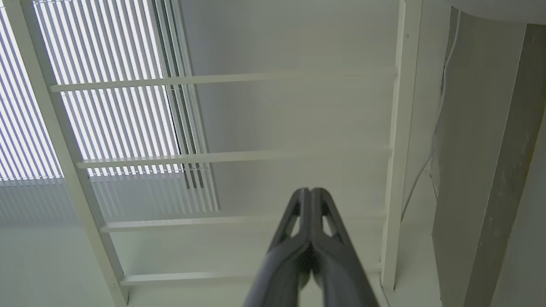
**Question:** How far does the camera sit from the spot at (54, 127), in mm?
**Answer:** around 813mm

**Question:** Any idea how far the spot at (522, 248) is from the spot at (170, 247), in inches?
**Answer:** around 40.0in

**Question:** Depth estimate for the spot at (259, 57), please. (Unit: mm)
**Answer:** around 962mm

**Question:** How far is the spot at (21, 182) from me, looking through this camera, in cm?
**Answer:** around 116.4cm

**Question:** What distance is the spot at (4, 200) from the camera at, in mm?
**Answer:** around 1205mm

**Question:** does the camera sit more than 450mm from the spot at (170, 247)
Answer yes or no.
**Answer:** yes

